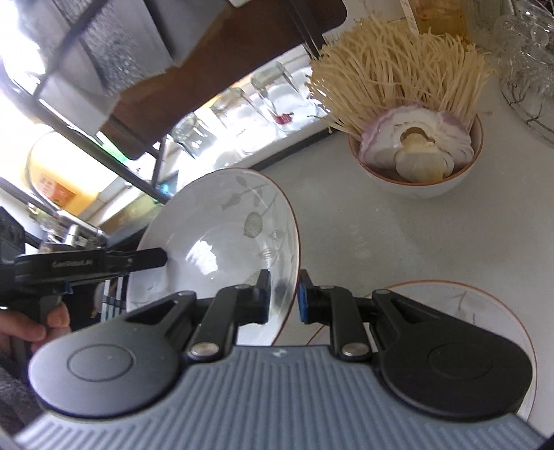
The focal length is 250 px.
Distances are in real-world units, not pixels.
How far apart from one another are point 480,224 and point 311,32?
236 mm

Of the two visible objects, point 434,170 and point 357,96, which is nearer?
point 434,170

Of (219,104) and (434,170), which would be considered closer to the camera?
(434,170)

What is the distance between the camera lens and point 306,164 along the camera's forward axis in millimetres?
307

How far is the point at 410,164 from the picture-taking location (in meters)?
0.16

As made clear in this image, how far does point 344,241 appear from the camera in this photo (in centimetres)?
24.1

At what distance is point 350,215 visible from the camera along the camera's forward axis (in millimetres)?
250

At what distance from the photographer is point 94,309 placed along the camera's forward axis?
0.70 m

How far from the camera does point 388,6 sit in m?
0.28

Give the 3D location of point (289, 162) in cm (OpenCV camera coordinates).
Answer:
(1.2, -6.4, 32.3)

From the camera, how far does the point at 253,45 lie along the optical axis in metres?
0.27

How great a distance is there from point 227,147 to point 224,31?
0.584ft

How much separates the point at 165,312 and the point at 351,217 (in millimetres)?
206

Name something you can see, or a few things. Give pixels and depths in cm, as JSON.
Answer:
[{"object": "plate", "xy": [221, 228], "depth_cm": 19.6}]

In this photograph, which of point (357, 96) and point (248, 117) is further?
point (248, 117)

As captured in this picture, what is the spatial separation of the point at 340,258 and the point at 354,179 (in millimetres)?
87

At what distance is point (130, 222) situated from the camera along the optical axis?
0.48 meters

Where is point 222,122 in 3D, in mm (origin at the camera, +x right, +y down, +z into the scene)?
(-83, -130, 348)
